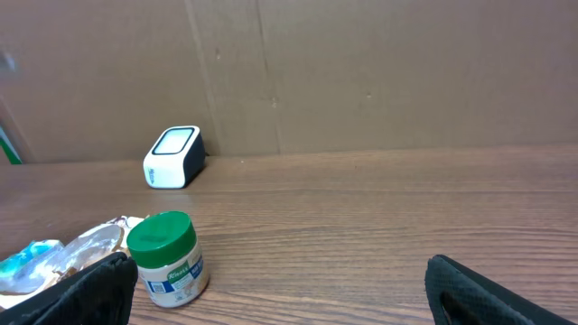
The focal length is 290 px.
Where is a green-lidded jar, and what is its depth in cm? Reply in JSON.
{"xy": [161, 239], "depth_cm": 29.1}
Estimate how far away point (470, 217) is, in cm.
38.6
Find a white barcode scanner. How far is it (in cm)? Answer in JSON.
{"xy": [173, 163], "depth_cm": 55.5}
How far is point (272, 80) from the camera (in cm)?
60.3
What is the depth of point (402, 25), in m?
0.509
